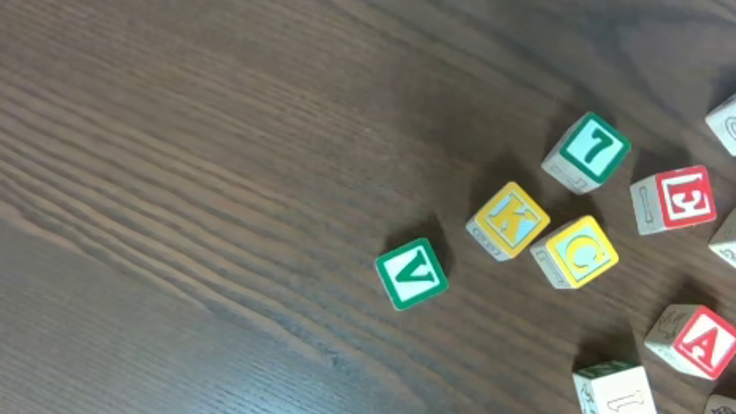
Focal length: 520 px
(1) Which side border of the image, right or left, has less space between it and the yellow-faced cube near x=575, y=254? Answer in JSON.
Solution: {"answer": "right"}
(2) Hit the yellow-faced cube near x=575, y=254 sideways toward the farthest side edge of the frame. Which way is that, left or right? Answer in JSON.
Solution: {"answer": "left"}
